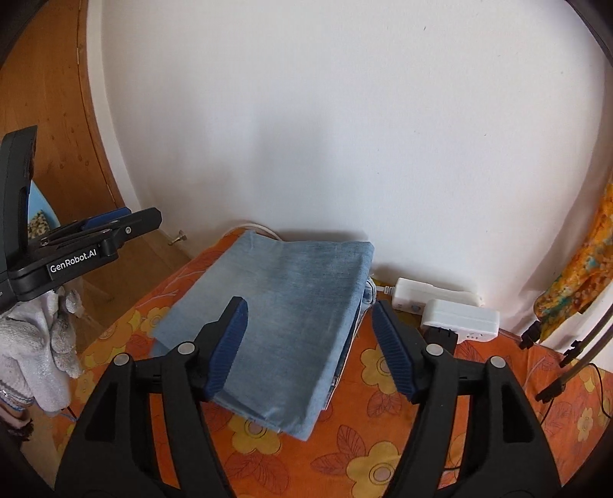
Operator: How far off is point column 228, row 416 from whoever took this picture?
a. 105 mm b. 212 mm
Robot: b.
Operator: How big is the depth gap between point column 173, row 92 and point column 414, row 374?
a. 294 mm b. 152 mm
Robot: a.
Operator: At what distance from the camera does point column 309, row 81 appear?
a. 221 mm b. 326 mm
Robot: a.
Operator: How far do you reckon point column 160, row 266 is from point column 173, row 92?
a. 508 mm b. 889 mm
Robot: b.
Operator: At what distance from the camera does point column 399, row 140 appear?
a. 83 mm b. 214 mm c. 133 mm d. 344 mm
Robot: b.
